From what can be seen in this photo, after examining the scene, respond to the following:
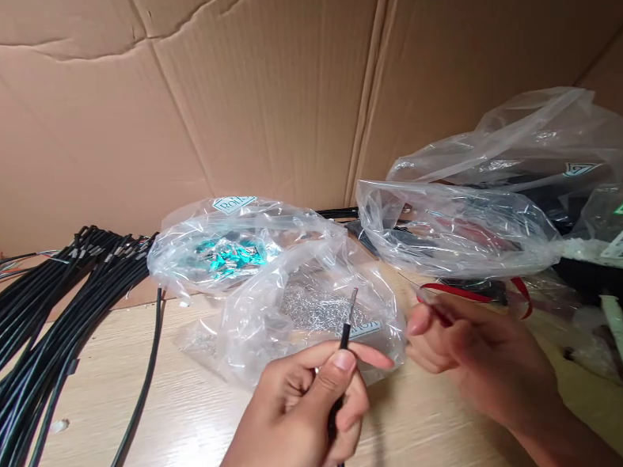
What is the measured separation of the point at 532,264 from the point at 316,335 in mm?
273

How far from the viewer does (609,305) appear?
0.957 feet

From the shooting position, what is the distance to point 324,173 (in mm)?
448

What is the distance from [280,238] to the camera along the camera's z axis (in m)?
0.457

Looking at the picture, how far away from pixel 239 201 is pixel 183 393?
0.316m

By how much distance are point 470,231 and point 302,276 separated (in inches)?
11.78

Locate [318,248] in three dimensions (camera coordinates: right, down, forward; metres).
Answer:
(0.008, 0.023, 0.277)

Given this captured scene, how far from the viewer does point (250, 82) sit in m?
0.316

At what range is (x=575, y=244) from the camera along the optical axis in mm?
362

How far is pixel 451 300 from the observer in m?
0.168

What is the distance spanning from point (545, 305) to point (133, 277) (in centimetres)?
59.7

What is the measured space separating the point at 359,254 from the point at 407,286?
0.121 meters

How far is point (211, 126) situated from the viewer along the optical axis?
34.3 cm

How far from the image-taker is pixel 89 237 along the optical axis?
385mm

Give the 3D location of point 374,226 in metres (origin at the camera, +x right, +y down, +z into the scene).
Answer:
(0.093, -0.013, 0.364)

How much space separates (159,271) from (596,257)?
0.572 meters

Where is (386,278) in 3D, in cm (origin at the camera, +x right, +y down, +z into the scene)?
(12.0, 9.5, 38.5)

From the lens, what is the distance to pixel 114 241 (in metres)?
0.410
